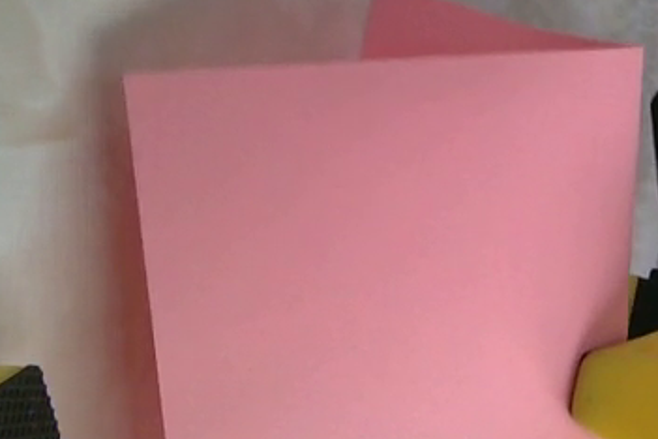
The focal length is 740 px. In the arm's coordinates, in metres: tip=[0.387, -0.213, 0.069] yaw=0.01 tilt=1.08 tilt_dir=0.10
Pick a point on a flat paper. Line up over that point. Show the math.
Flat paper: at (379, 302)
Spot straight below the gripper: (214, 332)
Offset right in the image ~ 0.025 m
Offset up in the image ~ -0.005 m (measured in the arm's xy plane; from this camera angle, the point appears above the landing spot)
Image right, in the arm's axes = (cos(yaw), sin(yaw)) = (cos(0.01), sin(0.01)) = (1.000, 0.010)
Image up, in the arm's axes = (-sin(yaw), cos(yaw)) = (-0.010, 1.000)
Move = offset right * image right + offset up * image up = 0.025 * (1.000, 0.010) + (-0.005) * (-0.010, 1.000) = (0.025, -0.005) m
Goal = tip + move = (0.387, -0.213) + (0.025, -0.005) = (0.412, -0.218) m
Distance to move = sqrt(0.025**2 + (-0.005)**2) = 0.025 m
Lined up to begin with (within 0.02 m)? 0.025 >= 0.02, so no
